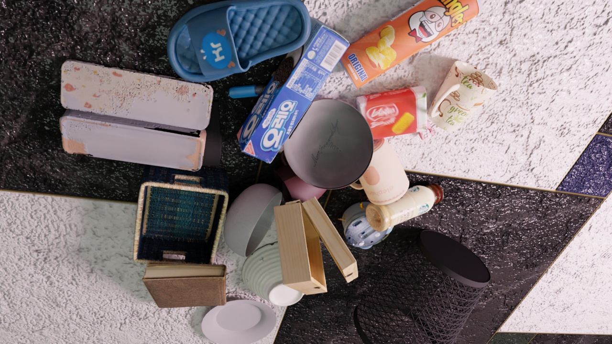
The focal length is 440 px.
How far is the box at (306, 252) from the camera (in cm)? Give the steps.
Edge pixels: (309, 199), (324, 292)
Physical size ≈ 16.8 cm
Size in the image = √((324 − 309)² + (292 − 199)²) = 94 px
Distance = focal length × physical size / size in the image = 440 × 16.8 / 94 = 78.6 cm
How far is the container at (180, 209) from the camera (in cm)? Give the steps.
Edge pixels: (181, 170), (181, 263)
Physical size ≈ 16.8 cm
Size in the image = 263 − 170 = 93 px
Distance = focal length × physical size / size in the image = 440 × 16.8 / 93 = 79.5 cm
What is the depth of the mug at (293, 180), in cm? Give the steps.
Edge pixels: (280, 156), (324, 193)
Physical size ≈ 10.2 cm
Size in the image = √((324 − 280)² + (193 − 156)²) = 57 px
Distance = focal length × physical size / size in the image = 440 × 10.2 / 57 = 78.7 cm
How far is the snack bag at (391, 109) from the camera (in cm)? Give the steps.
Edge pixels: (356, 107), (426, 95)
Physical size ≈ 11.9 cm
Size in the image = √((426 − 356)² + (107 − 95)²) = 71 px
Distance = focal length × physical size / size in the image = 440 × 11.9 / 71 = 73.7 cm
